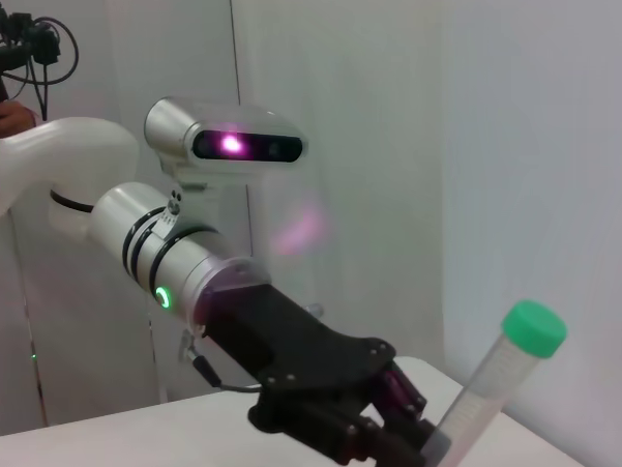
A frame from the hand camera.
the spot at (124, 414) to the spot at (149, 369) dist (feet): 3.8
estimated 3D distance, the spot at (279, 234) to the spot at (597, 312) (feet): 3.5
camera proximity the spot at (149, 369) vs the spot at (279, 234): spot at (279, 234)
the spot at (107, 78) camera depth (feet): 5.6
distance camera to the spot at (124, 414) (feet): 2.6
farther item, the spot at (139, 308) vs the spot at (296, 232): spot at (139, 308)
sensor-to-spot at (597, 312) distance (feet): 2.1
